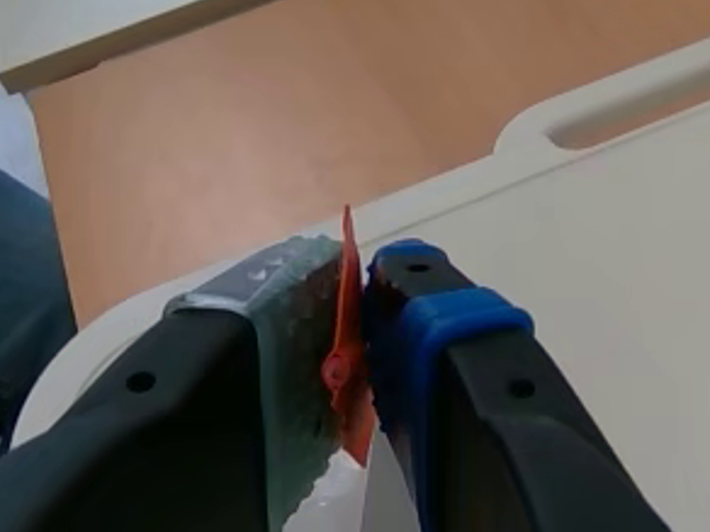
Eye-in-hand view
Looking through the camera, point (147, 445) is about 84 millimetres away.
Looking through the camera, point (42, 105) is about 803 millimetres away.
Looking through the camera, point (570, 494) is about 73 millimetres away.
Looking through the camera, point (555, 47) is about 718 millimetres away.
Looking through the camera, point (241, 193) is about 697 millimetres away.
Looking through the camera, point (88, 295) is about 676 millimetres away.
